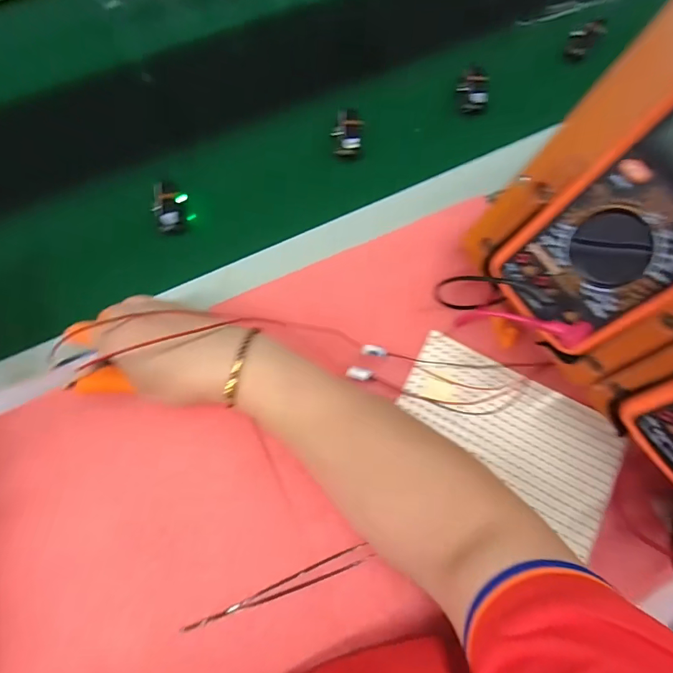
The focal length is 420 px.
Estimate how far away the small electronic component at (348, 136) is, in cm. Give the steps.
Edges: (347, 108), (345, 158)
Real span ≈ 4.8 cm
Apparent span = sqrt((347 - 345)^2 + (158 - 108)^2) = 50 px
Distance = focal length * real span / apparent span = 420 * 4.8 / 50 = 40.3 cm
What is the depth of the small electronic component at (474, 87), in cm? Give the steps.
Edges: (472, 66), (472, 114)
Real span ≈ 4.8 cm
Apparent span = 114 - 66 = 48 px
Distance = focal length * real span / apparent span = 420 * 4.8 / 48 = 42.0 cm
